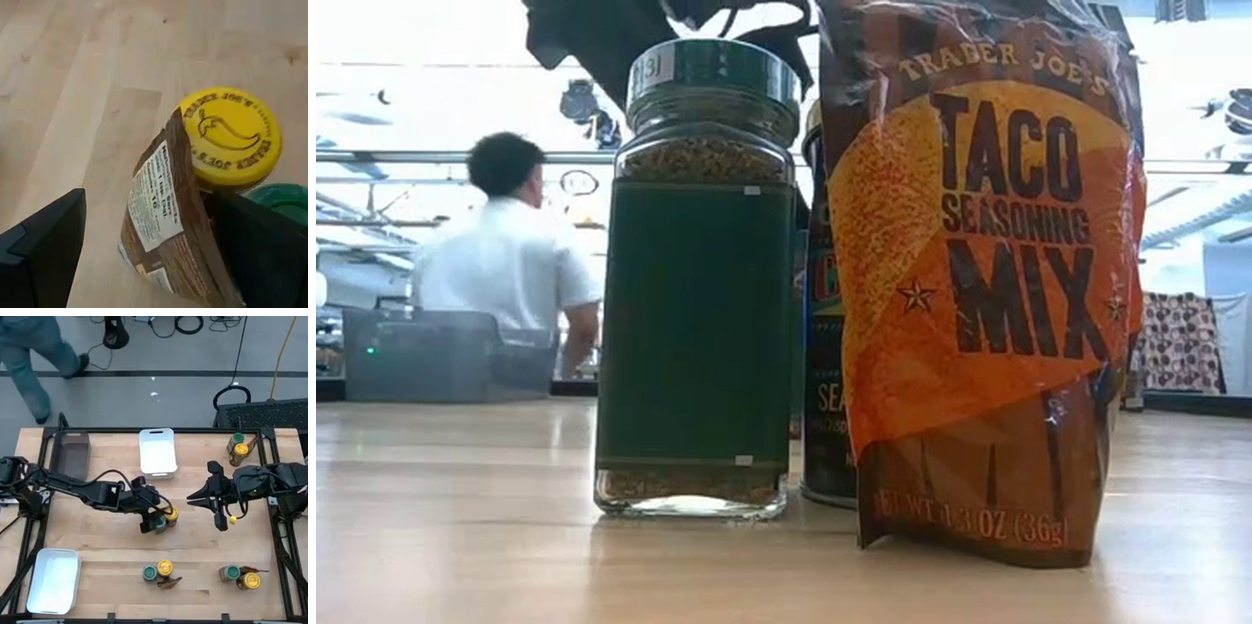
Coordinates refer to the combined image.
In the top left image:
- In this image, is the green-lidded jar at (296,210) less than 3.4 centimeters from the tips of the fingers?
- No.
